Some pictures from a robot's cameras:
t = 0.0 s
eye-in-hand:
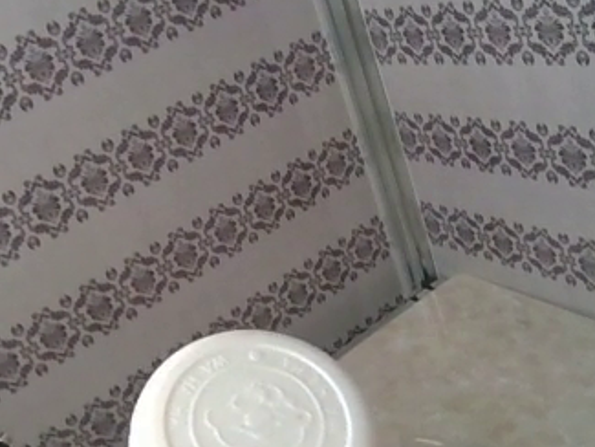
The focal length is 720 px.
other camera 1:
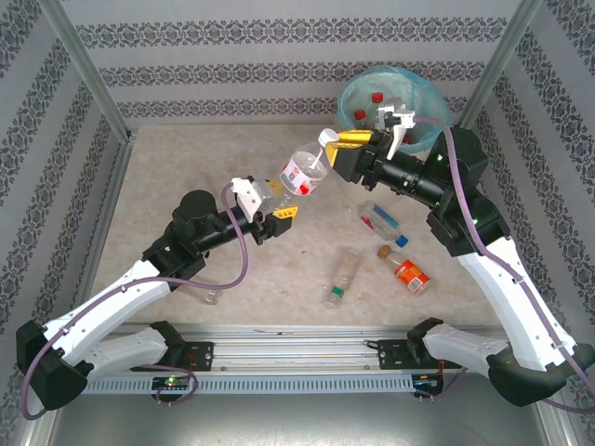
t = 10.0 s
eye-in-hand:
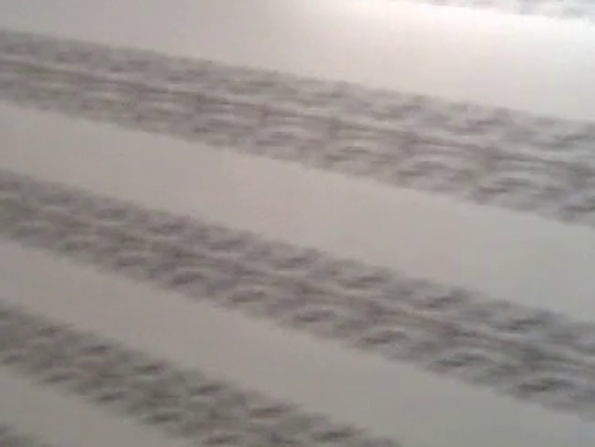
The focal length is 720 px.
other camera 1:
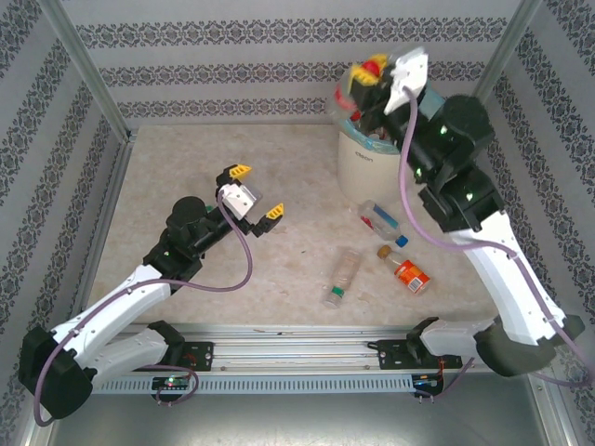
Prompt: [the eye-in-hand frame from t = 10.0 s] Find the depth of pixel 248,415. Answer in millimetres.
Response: 626 mm

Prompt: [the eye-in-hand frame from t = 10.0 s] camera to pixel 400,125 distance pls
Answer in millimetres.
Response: 552 mm

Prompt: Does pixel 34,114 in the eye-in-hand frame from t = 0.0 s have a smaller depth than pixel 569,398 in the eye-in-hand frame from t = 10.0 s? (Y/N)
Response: N

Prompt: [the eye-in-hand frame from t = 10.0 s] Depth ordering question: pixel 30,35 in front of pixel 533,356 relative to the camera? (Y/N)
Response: N

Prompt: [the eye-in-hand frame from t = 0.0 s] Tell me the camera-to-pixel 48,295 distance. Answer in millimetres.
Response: 765 mm

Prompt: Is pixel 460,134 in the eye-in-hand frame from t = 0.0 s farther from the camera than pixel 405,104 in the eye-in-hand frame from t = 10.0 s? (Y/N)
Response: Y

